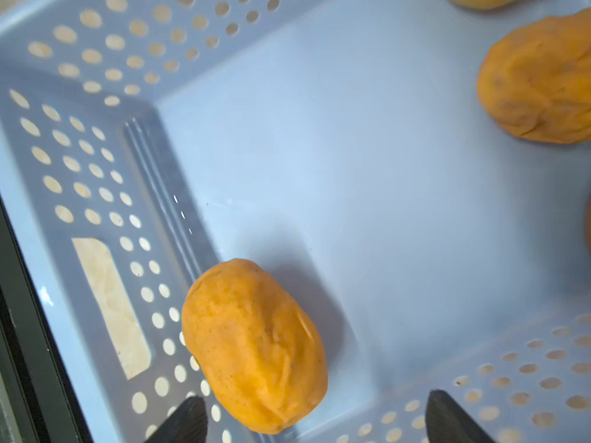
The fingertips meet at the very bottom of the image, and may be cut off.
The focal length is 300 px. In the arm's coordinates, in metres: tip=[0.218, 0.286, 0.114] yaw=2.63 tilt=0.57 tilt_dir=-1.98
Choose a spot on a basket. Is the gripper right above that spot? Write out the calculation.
Basket: at (200, 123)
Spot straight below the gripper: (326, 355)
Offset right in the image: about -0.088 m
Offset up in the image: about 0.136 m
Image right, in the arm's axes = (cos(yaw), sin(yaw)) = (cos(2.63), sin(2.63)) = (-0.872, 0.490)
Image up, in the arm's axes = (-sin(yaw), cos(yaw)) = (-0.490, -0.872)
Move = offset right * image right + offset up * image up = -0.088 * (-0.872, 0.490) + 0.136 * (-0.490, -0.872) = (0.010, -0.162) m
Goal = tip + move = (0.218, 0.286) + (0.010, -0.162) = (0.228, 0.124) m
Distance to move = sqrt(0.010^2 + (-0.162)^2) = 0.162 m
Lined up (within 0.02 m)? 0.162 >= 0.02, so no
